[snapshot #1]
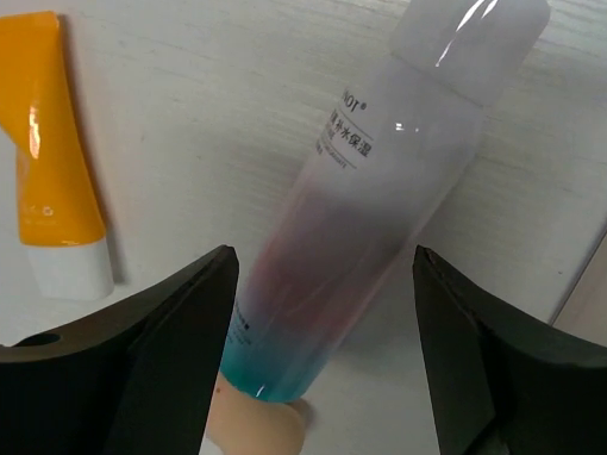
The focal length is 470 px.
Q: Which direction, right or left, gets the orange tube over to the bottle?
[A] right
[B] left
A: [A] right
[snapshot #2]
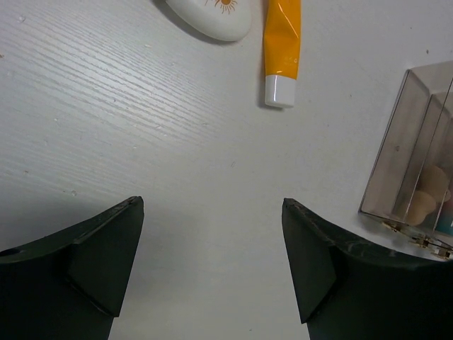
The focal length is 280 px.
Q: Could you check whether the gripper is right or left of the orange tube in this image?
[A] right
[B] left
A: [B] left
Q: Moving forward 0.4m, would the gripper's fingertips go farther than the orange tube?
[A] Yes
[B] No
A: [A] Yes
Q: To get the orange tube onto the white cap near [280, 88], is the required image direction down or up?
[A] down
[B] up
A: [A] down
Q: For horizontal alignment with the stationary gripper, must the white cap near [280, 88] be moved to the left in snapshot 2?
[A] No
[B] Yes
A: [B] Yes
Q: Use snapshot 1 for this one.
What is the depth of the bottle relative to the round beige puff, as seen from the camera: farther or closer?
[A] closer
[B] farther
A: [A] closer
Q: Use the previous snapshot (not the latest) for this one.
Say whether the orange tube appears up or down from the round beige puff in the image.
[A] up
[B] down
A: [A] up
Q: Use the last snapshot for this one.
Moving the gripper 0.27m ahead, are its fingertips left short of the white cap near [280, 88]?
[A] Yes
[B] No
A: [B] No
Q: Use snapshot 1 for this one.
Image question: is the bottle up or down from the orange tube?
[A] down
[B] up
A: [A] down
